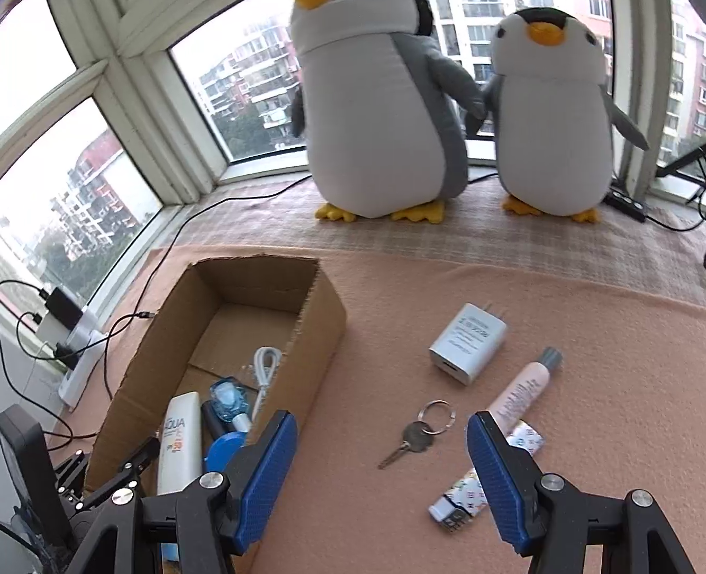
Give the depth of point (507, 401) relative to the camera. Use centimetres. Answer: 17.2 cm or so.
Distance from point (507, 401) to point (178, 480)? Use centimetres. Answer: approx 23.7 cm
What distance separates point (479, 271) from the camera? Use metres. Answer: 0.267 m.
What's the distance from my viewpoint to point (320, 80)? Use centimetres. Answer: I'd estimate 26.7 cm.
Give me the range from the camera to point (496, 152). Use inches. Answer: Point (496, 152) sits about 11.2 in away.
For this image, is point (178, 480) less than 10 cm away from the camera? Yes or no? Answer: No.
